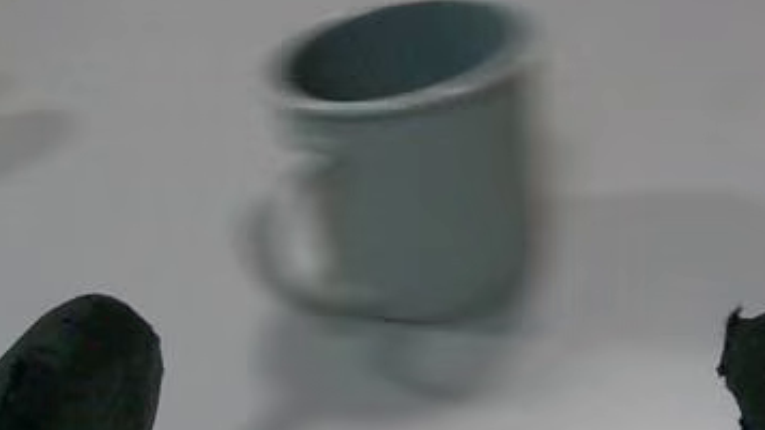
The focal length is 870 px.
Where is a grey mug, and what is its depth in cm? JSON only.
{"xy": [407, 153], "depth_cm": 24.0}
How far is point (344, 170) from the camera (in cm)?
24.5
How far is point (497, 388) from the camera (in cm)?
25.4
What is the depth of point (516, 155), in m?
0.27
